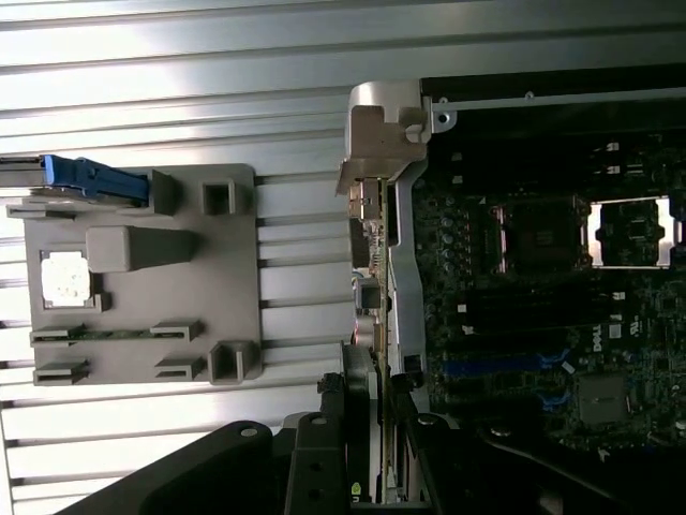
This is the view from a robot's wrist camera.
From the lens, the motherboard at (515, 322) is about 15.5 inches away.
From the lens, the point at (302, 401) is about 16.4 inches away.
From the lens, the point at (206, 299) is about 16.0 inches away.
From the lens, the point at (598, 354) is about 15.9 inches away.
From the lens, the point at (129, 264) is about 10.4 inches away.
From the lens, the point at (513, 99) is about 9.4 inches away.
